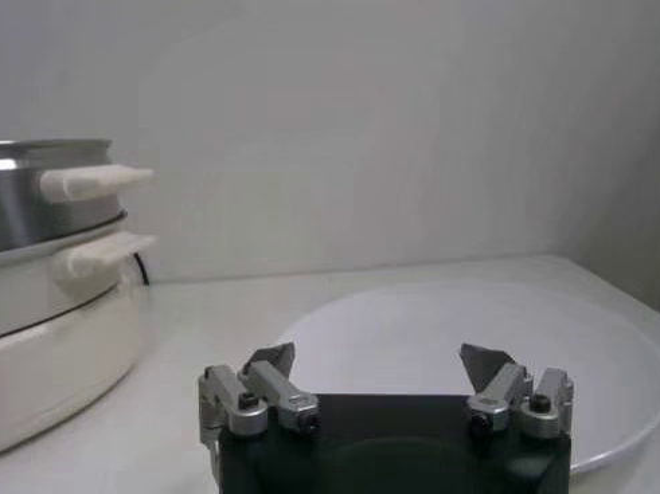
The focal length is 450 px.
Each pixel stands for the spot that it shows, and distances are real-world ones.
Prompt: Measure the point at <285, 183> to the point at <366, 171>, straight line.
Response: Taking depth into account, the point at <285, 183> and the point at <366, 171> are 12.3cm apart.

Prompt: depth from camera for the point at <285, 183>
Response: The photo places the point at <285, 183> at a depth of 67.8cm.

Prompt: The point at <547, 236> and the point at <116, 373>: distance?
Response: The estimated distance from the point at <116, 373> to the point at <547, 236> is 62.0cm.

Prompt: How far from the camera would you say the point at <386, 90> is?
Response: Seen from the camera, the point at <386, 90> lies at a depth of 63.3cm.

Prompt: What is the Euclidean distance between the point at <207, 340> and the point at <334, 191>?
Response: The distance separating the point at <207, 340> and the point at <334, 191> is roughly 30.3cm.

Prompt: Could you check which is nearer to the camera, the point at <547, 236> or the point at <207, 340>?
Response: Out of the point at <547, 236> and the point at <207, 340>, closest to the camera is the point at <207, 340>.

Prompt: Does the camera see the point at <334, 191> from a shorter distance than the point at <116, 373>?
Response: No.

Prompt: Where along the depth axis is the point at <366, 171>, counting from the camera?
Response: The distance between the lens and the point at <366, 171> is 66.8cm.

